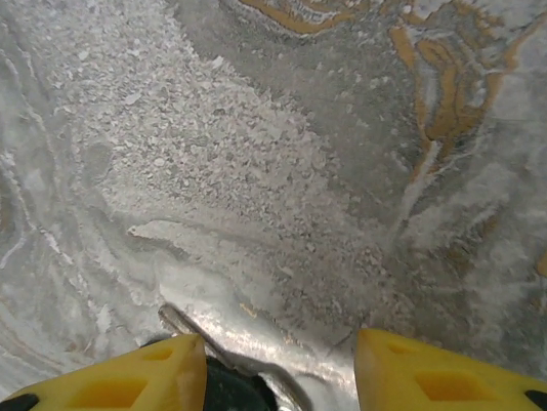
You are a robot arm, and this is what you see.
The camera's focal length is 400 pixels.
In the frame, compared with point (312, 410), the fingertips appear higher.
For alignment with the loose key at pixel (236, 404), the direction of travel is left.
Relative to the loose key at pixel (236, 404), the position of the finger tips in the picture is higher.
